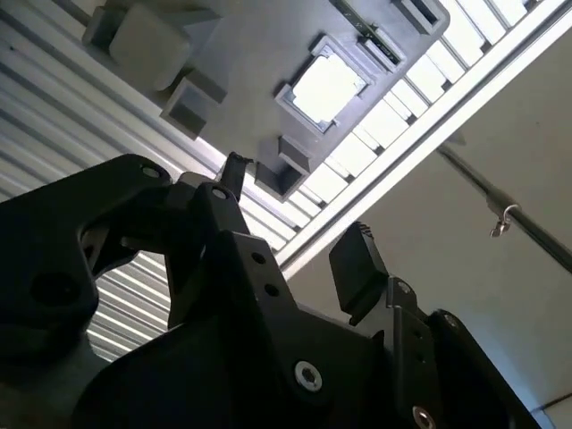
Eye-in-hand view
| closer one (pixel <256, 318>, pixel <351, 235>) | Pixel <256, 318> |
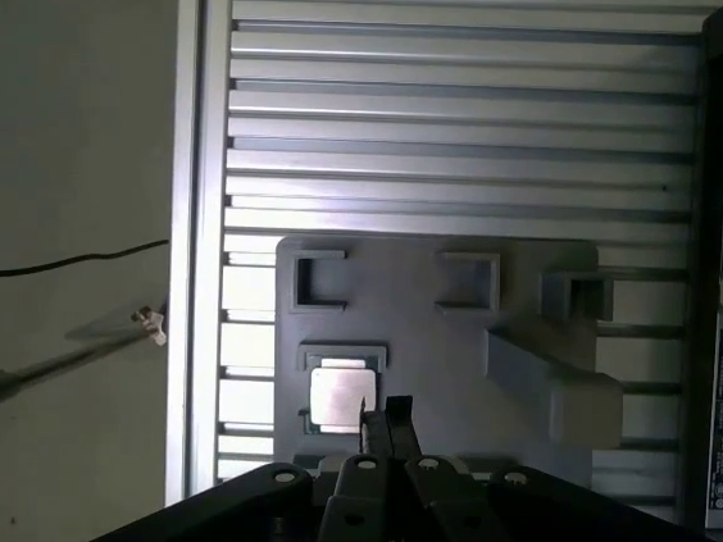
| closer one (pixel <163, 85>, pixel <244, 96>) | Pixel <244, 96> |
